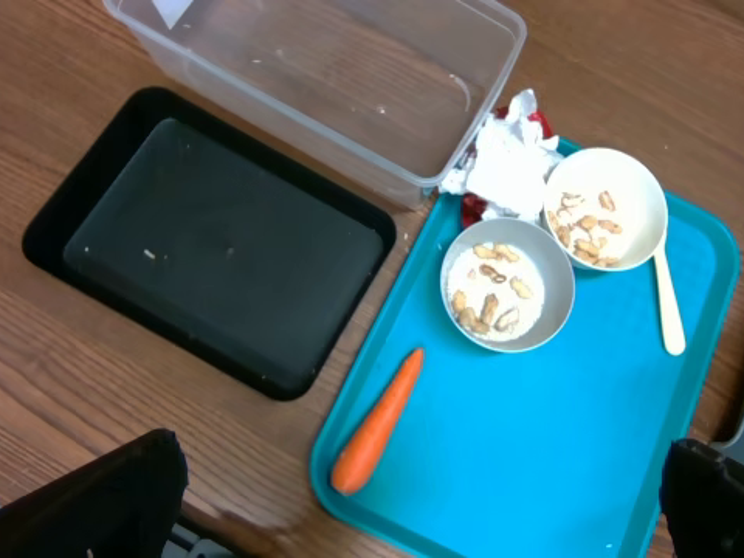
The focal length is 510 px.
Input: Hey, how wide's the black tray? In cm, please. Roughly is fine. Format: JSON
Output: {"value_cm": 27}
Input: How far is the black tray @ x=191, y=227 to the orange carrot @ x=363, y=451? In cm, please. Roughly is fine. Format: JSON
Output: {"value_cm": 26}
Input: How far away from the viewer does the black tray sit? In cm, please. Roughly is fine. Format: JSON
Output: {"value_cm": 46}
